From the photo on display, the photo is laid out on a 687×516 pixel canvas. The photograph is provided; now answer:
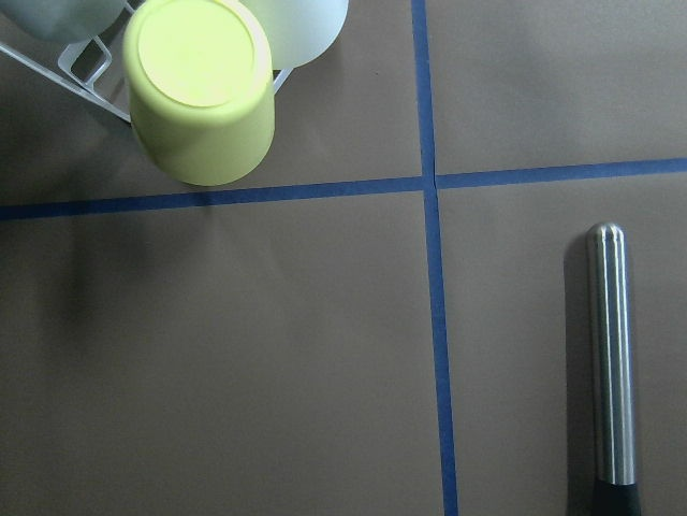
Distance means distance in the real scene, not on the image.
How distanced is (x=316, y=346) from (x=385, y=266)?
0.075 metres

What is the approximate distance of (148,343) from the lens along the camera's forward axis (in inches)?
13.92

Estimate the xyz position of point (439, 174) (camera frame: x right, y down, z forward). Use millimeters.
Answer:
(67, -60, 348)

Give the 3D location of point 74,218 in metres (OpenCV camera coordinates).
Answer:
(-0.190, -0.030, 0.352)

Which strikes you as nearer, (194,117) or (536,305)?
(194,117)

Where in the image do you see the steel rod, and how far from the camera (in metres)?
(611, 366), 0.337 metres

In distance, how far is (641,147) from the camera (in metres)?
0.346

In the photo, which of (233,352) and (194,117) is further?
(233,352)

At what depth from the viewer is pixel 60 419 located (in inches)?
14.00

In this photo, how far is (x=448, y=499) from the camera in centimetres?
35.3

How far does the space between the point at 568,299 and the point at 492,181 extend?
98 mm

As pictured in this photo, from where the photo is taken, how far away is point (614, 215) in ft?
1.142

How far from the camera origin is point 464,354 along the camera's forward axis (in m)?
0.350

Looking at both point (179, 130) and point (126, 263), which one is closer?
point (179, 130)

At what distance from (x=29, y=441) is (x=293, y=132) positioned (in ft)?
0.952

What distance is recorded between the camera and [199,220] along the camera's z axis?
35.1 cm

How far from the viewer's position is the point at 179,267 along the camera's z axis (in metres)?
0.352

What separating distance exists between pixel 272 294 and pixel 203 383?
0.263ft
